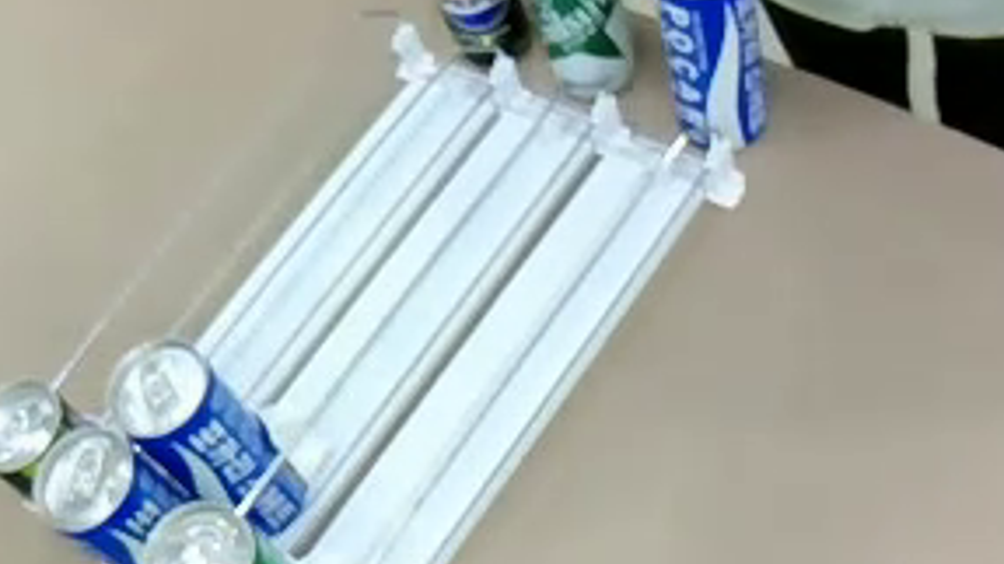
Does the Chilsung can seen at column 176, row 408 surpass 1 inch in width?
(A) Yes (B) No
(A) Yes
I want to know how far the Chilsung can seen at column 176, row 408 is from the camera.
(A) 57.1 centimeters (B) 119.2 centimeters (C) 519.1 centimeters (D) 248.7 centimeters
(A) 57.1 centimeters
